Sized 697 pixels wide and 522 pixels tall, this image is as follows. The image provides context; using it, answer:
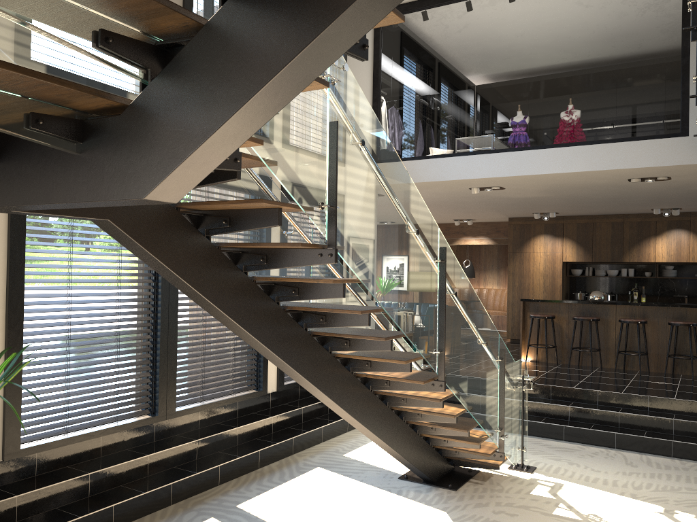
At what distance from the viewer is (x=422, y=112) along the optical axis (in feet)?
103

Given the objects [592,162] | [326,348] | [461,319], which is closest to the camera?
[326,348]

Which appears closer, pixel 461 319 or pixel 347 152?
pixel 347 152

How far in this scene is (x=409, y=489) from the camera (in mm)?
5440

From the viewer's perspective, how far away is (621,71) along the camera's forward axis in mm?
28181

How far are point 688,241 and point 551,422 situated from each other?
244 inches

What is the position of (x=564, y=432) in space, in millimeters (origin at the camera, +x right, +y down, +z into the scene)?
(2559, 1938, 7148)

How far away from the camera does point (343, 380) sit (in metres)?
4.16

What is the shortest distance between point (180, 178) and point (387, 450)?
3785mm

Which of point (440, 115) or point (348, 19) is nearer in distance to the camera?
point (348, 19)

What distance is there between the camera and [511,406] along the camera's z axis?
5859 millimetres

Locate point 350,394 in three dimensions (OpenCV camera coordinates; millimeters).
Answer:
(12, 881, 4237)

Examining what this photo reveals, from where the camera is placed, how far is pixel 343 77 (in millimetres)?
3140

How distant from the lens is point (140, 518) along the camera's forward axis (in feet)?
15.3

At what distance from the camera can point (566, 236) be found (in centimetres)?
1253

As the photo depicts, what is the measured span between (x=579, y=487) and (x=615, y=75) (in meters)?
27.7

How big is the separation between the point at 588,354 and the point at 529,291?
3.46 metres

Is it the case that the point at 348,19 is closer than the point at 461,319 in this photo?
Yes

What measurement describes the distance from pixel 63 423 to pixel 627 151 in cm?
654

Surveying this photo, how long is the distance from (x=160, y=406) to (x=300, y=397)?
2269 mm

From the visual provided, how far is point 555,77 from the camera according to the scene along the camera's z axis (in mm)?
29977

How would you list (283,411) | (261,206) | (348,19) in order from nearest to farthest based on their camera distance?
(348,19) → (261,206) → (283,411)

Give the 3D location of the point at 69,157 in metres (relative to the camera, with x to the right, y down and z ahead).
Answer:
(-0.83, -0.33, 1.80)
